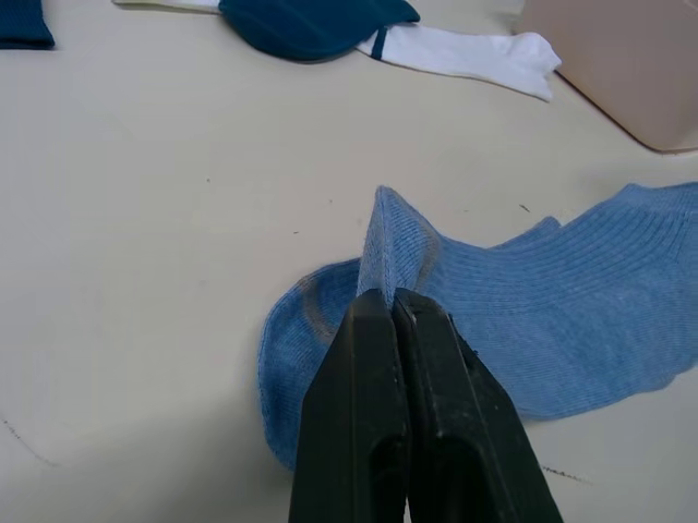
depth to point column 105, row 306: 13.7 cm
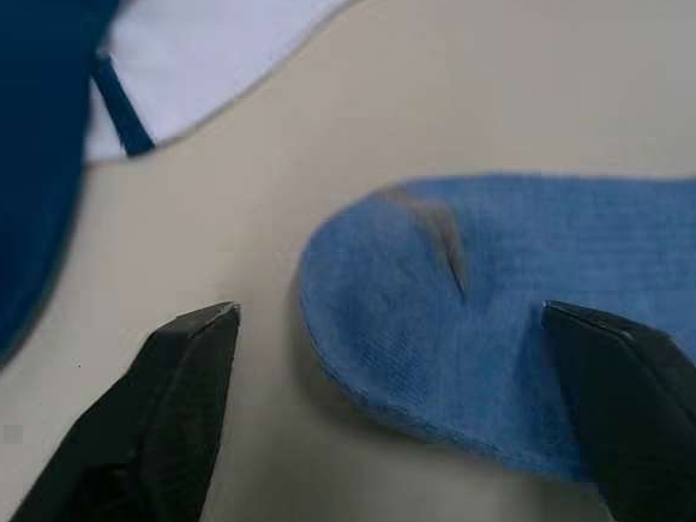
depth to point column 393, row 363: 9.2 cm
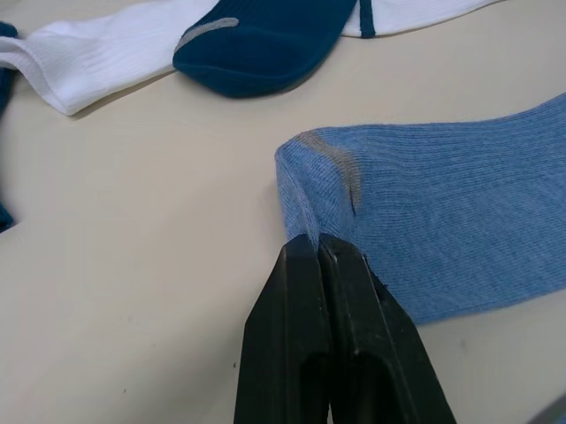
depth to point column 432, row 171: 13.6 cm
